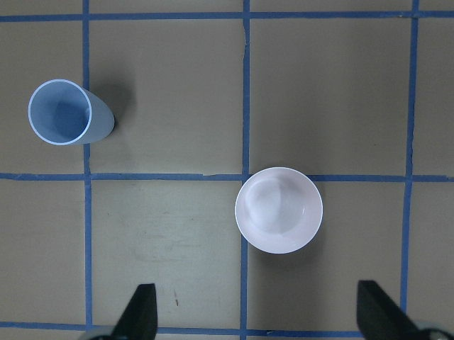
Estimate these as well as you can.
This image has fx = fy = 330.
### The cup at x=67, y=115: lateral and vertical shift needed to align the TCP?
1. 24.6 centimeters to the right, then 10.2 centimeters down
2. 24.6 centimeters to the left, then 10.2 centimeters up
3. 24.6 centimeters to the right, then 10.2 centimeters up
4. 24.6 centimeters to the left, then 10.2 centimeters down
2

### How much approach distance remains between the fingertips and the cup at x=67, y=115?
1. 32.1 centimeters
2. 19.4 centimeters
1

